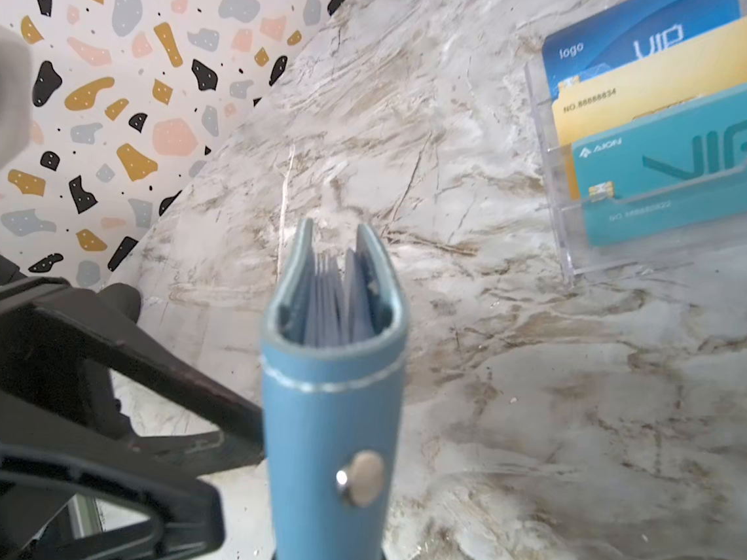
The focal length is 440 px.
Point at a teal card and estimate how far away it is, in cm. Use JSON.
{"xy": [692, 142], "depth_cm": 20.9}
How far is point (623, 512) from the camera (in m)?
0.188
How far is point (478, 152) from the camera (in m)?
0.341
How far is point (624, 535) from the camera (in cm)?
18.4
